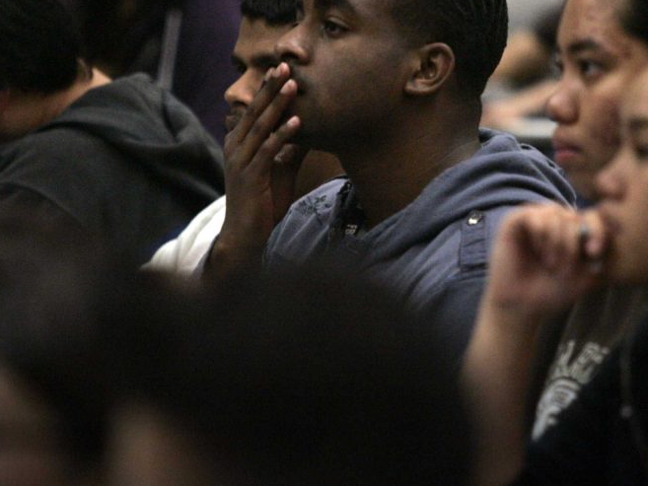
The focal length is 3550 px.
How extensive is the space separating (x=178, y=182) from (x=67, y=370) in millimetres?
3055

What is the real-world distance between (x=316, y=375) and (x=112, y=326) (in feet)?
1.77

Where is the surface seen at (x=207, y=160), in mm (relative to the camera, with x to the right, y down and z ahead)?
(-194, -138, 5905)

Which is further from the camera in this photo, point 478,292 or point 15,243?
point 478,292

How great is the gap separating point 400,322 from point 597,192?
148 cm

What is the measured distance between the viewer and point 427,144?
489cm

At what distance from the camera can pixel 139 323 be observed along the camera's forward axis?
258 centimetres

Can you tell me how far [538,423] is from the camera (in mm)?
4289

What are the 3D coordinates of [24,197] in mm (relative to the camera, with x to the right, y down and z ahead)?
(-456, -69, 5405)

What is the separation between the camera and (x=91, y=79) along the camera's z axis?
6117 millimetres

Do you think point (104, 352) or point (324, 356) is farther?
point (104, 352)

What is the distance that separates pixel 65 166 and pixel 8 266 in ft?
8.11

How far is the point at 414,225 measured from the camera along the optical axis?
4688mm

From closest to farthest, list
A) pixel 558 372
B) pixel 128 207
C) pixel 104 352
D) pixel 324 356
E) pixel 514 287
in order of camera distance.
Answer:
pixel 324 356
pixel 104 352
pixel 514 287
pixel 558 372
pixel 128 207

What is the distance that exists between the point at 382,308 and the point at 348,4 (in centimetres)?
261

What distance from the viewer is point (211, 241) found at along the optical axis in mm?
5422

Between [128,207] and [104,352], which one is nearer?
[104,352]

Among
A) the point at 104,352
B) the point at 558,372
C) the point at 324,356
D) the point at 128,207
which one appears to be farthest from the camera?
the point at 128,207

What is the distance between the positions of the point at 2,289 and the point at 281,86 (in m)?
1.99

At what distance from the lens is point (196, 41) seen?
7.23 m

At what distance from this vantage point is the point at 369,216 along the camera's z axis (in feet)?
16.3

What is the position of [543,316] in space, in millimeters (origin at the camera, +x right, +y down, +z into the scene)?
(226, 76, 3654)

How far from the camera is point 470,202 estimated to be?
464 cm
